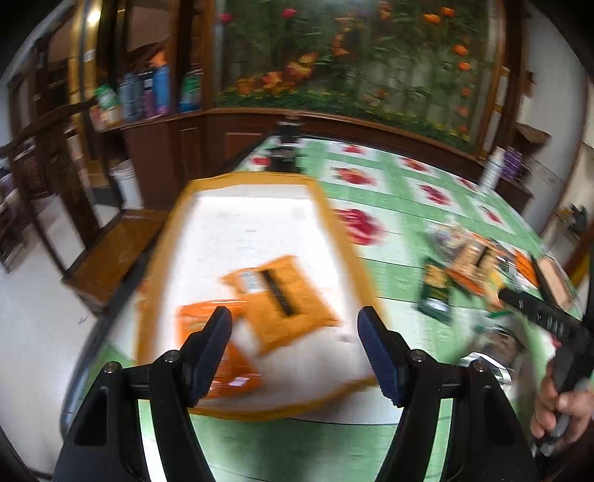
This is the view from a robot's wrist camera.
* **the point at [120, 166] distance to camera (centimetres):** 140.1
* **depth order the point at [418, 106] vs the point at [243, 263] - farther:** point at [418, 106]
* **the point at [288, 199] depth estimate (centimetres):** 35.2
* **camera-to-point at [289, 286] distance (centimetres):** 21.4
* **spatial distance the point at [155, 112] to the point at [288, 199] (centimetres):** 148.1
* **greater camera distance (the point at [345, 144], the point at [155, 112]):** point at [155, 112]
